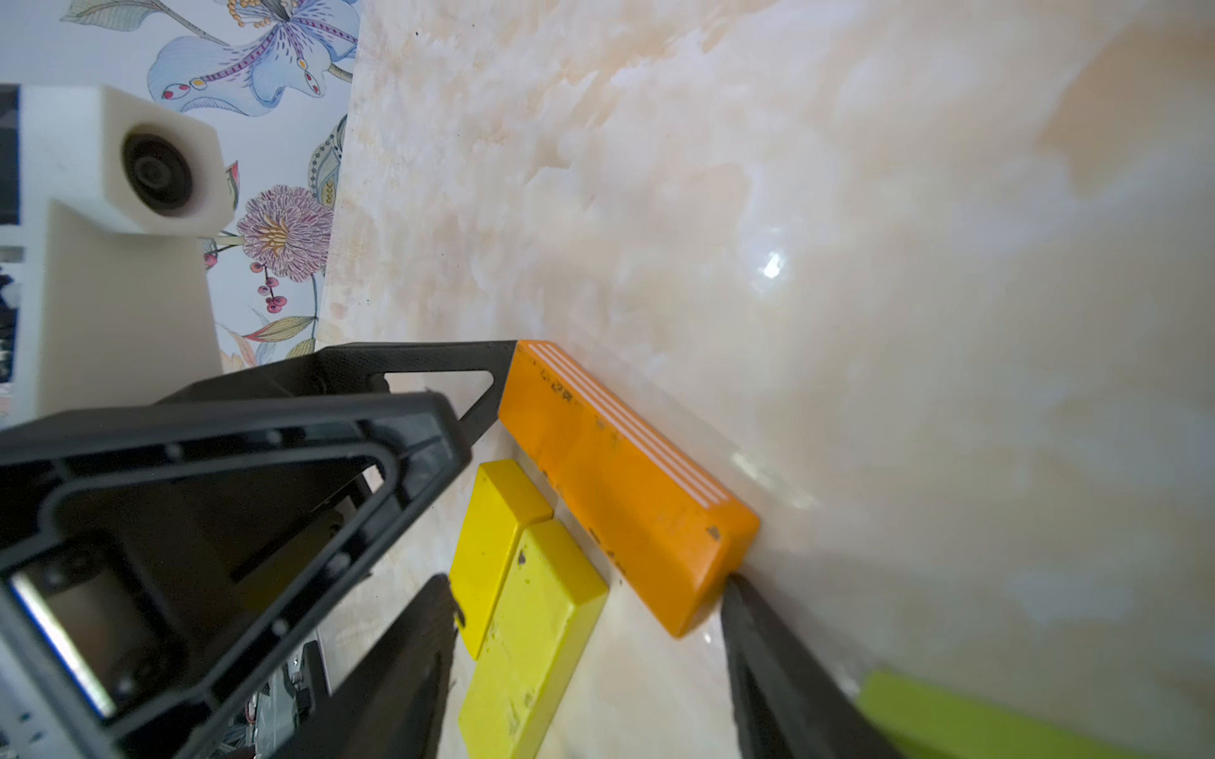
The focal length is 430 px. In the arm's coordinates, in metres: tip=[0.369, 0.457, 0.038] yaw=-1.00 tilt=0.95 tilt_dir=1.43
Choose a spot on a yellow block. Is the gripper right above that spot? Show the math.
Yellow block: pixel (554, 594)
Where the gripper would land: (663, 583)
Offset right in the image ≈ -0.027 m
Offset up in the image ≈ -0.007 m
Image right, in the arm's axes = (cos(yaw), sin(yaw)) = (cos(-1.00), sin(-1.00)) = (0.540, -0.841)
Image up, in the arm's axes = (-sin(yaw), cos(yaw)) = (0.841, 0.540)
Move = offset right × image right + offset up × image up = -0.027 × (0.540, -0.841) + (-0.007) × (0.841, 0.540) = (-0.020, 0.019) m
Goal = tip + move = (0.369, 0.457) + (-0.020, 0.019) = (0.349, 0.476) m
Distance to move = √((-0.020)² + 0.019²) = 0.028 m
Lined up (within 0.02 m)? 0.028 ≥ 0.02, so no
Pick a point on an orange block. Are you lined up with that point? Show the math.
Orange block: pixel (660, 515)
Where the gripper would land: (663, 583)
Offset right in the image ≈ 0.013 m
Offset up in the image ≈ 0.020 m
Image right, in the arm's axes = (cos(yaw), sin(yaw)) = (cos(-1.00), sin(-1.00)) = (0.540, -0.841)
Image up, in the arm's axes = (-sin(yaw), cos(yaw)) = (0.841, 0.540)
Move = offset right × image right + offset up × image up = 0.013 × (0.540, -0.841) + 0.020 × (0.841, 0.540) = (0.024, 0.000) m
Goal = tip + move = (0.369, 0.457) + (0.024, 0.000) = (0.393, 0.457) m
Distance to move = √(0.024² + 0.000²) = 0.024 m
Lined up (within 0.02 m)? 0.024 ≥ 0.02, so no
